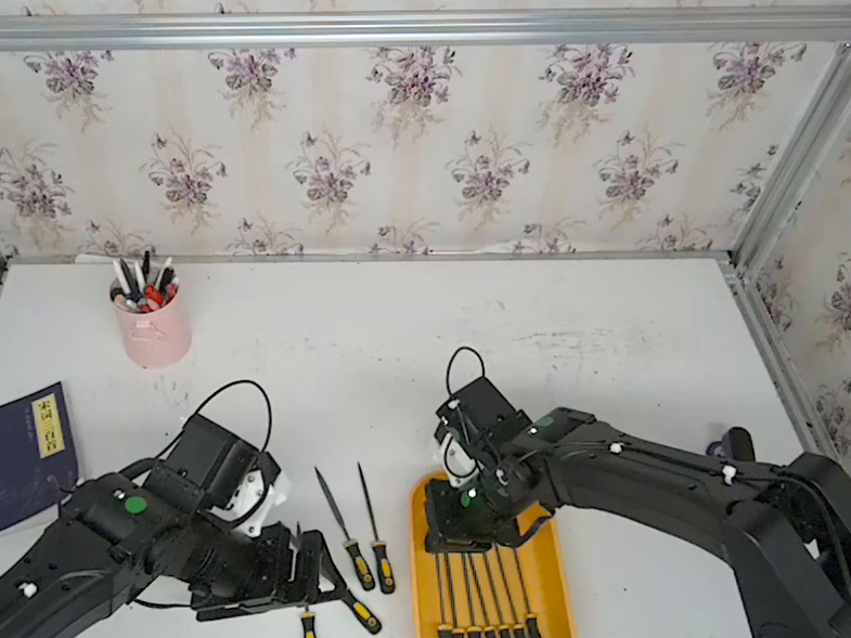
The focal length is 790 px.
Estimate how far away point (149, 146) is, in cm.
111.9
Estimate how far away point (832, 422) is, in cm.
108.7
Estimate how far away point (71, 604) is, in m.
0.507
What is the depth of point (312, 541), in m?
0.698
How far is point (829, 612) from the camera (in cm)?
47.2
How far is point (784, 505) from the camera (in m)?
0.524
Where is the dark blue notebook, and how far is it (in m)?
(22, 447), 1.003 m
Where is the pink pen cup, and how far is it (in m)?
(159, 337), 1.035 m
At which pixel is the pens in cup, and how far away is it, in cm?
(140, 288), 106.8 cm
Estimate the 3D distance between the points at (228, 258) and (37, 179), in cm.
30.2
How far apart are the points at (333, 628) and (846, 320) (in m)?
0.790
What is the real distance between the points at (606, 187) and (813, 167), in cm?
27.5
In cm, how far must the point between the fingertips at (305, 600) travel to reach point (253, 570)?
10.5
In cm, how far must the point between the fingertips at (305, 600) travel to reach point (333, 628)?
12.5
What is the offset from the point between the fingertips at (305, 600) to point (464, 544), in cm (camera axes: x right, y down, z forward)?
16.1, -4.2, 4.6
